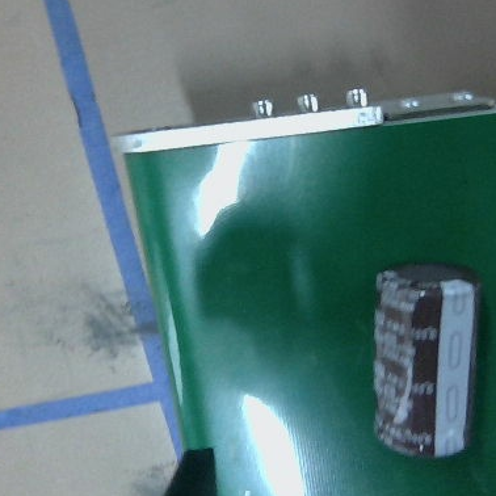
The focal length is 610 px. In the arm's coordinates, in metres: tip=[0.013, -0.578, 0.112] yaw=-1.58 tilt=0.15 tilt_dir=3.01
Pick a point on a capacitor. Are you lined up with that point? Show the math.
Capacitor: at (425, 361)
Going straight down, the gripper lands at: (363, 390)
Gap right in the image ≈ 0.018 m
Gap up in the image ≈ 0.017 m
Image right, in the arm's axes = (cos(yaw), sin(yaw)) = (cos(-1.58), sin(-1.58)) = (-0.009, -1.000)
Image up, in the arm's axes = (-sin(yaw), cos(yaw)) = (1.000, -0.009)
Move = gap right * image right + gap up * image up = 0.018 * (-0.009, -1.000) + 0.017 * (1.000, -0.009) = (0.017, -0.018) m
Goal = tip + move = (0.013, -0.578) + (0.017, -0.018) = (0.030, -0.596) m
Distance to move = sqrt(0.017^2 + (-0.018)^2) = 0.025 m
Lined up (within 0.02 m)? 0.025 >= 0.02, so no
